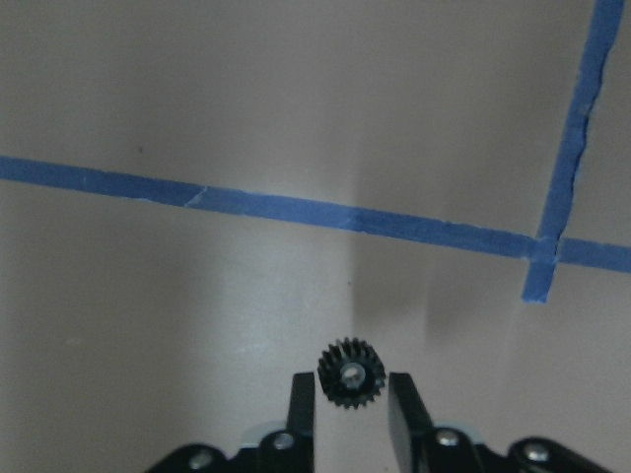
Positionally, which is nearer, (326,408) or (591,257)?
(591,257)

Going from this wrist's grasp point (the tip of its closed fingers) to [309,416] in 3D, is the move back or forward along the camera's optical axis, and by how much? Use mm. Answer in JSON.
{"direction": "back", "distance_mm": 31}

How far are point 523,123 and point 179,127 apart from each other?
13.1 cm

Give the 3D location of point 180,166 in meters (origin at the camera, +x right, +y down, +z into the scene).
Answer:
(-0.056, -0.027, 0.183)

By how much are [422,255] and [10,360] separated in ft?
0.631

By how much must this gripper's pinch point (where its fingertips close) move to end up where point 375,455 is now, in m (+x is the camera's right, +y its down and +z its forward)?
(0.013, 0.039, 0.043)

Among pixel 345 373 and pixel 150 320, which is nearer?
pixel 345 373

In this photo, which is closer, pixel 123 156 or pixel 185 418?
pixel 123 156

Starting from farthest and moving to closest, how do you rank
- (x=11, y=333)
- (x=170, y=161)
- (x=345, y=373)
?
(x=11, y=333) → (x=170, y=161) → (x=345, y=373)

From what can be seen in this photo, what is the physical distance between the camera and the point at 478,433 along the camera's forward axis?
19.2cm

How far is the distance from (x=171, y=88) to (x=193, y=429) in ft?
0.489

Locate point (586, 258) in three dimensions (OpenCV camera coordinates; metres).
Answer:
(0.102, 0.010, 0.176)

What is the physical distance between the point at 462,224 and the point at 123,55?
0.147m

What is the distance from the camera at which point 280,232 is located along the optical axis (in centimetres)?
18.5

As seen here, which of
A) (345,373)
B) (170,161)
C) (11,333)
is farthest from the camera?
(11,333)

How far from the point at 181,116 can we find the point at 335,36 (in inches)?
2.62

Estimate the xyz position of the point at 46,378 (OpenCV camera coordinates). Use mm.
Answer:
(-127, 67, 209)

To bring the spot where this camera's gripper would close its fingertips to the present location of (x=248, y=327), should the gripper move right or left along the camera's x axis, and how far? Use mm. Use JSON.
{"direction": "left", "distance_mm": 42}

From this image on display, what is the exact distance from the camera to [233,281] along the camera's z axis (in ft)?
0.627

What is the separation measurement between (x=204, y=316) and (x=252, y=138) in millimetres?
79

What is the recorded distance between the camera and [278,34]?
16.9 cm

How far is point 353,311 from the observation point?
0.189 meters

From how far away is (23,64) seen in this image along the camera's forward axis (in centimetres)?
18.0

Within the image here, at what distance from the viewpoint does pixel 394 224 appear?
0.180 meters

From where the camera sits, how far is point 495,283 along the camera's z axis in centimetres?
18.1

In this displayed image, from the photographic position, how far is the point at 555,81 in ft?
0.538

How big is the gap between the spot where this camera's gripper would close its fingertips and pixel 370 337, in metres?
0.036
